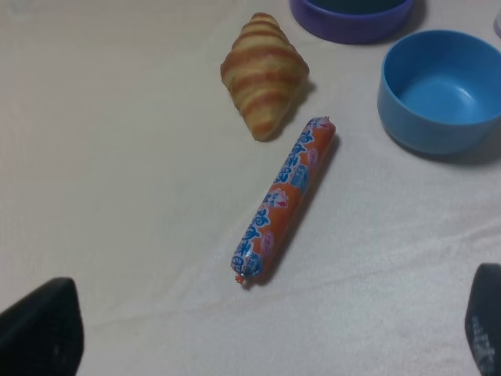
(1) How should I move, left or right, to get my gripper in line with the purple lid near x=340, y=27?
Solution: Right, as far as I can tell.
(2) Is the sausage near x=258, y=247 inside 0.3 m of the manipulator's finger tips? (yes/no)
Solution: Yes
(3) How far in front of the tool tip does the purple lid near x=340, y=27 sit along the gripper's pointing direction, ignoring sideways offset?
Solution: 42.2 cm in the pointing direction.
